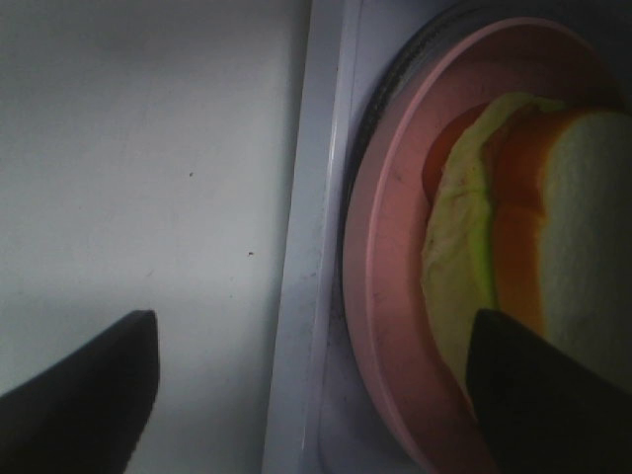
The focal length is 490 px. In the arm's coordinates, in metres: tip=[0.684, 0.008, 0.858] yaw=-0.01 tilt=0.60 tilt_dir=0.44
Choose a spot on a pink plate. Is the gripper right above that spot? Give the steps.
Pink plate: at (527, 54)
Going straight down, the gripper lands at: (174, 262)
Gap right in the image ≈ 0.142 m
Gap up in the image ≈ 0.092 m
Image right, in the arm's axes = (cos(yaw), sin(yaw)) = (cos(-0.01), sin(-0.01)) = (1.000, -0.010)
Image up, in the arm's axes = (-sin(yaw), cos(yaw)) = (0.010, 1.000)
Move = gap right * image right + gap up * image up = 0.142 * (1.000, -0.010) + 0.092 * (0.010, 1.000) = (0.143, 0.091) m
Target = tip + move = (0.684, 0.008) + (0.143, 0.091) = (0.827, 0.099) m
Length of the move = sqrt(0.143^2 + 0.091^2) = 0.169 m
Lined up (within 0.02 m)? 0.169 >= 0.02, so no
